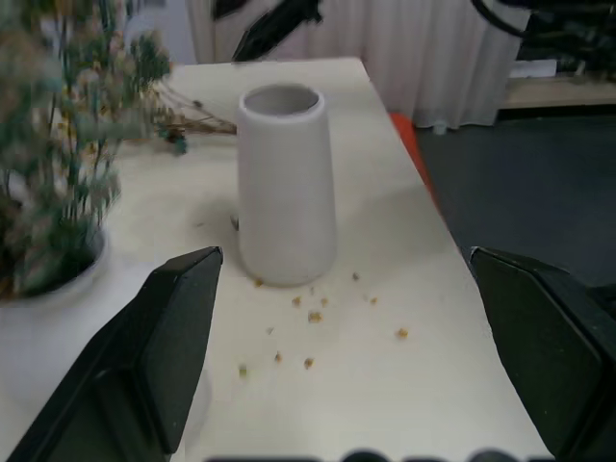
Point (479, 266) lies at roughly 9.8 centimetres from the camera.
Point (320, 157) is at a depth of 24.6 centimetres.
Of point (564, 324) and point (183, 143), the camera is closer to point (564, 324).
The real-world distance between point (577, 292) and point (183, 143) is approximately 44.4 centimetres.
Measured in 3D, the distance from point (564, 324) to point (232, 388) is 21.8 centimetres.
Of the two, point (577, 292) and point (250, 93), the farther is point (250, 93).
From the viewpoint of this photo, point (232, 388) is 24.4 centimetres away.
